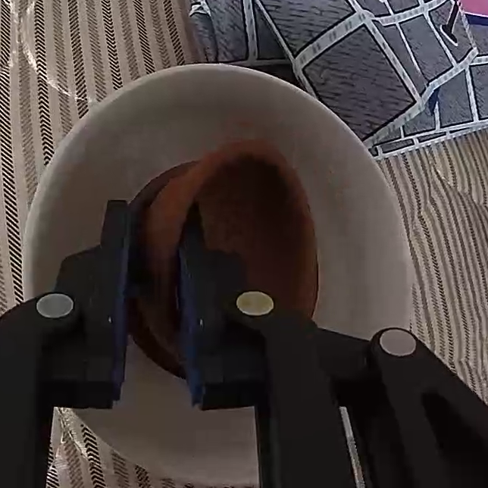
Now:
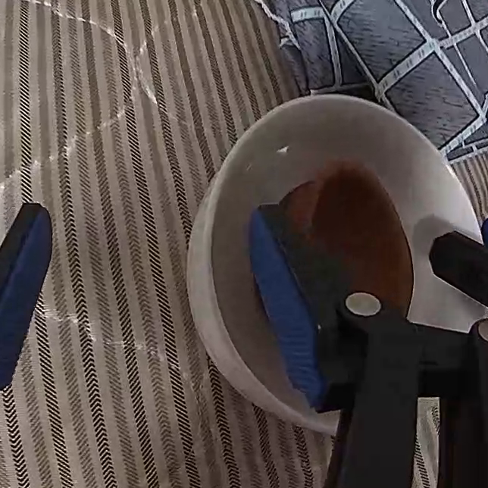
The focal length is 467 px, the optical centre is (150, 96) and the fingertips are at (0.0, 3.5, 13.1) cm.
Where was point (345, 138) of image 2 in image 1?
[244, 115]
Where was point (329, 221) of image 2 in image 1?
[223, 208]
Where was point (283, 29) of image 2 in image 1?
out of view
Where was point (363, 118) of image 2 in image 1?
[267, 94]
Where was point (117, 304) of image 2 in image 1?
out of view
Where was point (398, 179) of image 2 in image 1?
[309, 167]
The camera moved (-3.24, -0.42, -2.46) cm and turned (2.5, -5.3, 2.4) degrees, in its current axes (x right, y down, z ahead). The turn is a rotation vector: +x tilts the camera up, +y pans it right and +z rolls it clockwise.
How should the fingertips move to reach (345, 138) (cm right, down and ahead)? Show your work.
Same point in image 1: (244, 115)
Lens distortion: too large to triangulate
Depth ≈ 17.0 cm
Right of the camera ≈ 7.6 cm
Down from the camera ≈ 1.6 cm
From the fingertips = (right, down, depth) - fingertips = (7.6, 1.6, 17.0) - (0.0, 3.5, 13.1) = (7.6, -1.9, 3.9) cm
Between the fingers? no
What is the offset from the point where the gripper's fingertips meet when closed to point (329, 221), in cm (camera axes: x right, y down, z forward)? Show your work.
Same point in image 1: (223, 208)
Lens distortion: too large to triangulate
Depth ≈ 15.7 cm
Right of the camera ≈ 6.5 cm
Down from the camera ≈ 4.6 cm
From the fingertips = (right, down, depth) - fingertips = (6.5, 4.6, 15.7) - (0.0, 3.5, 13.1) = (6.5, 1.1, 2.6) cm
Between the fingers? no
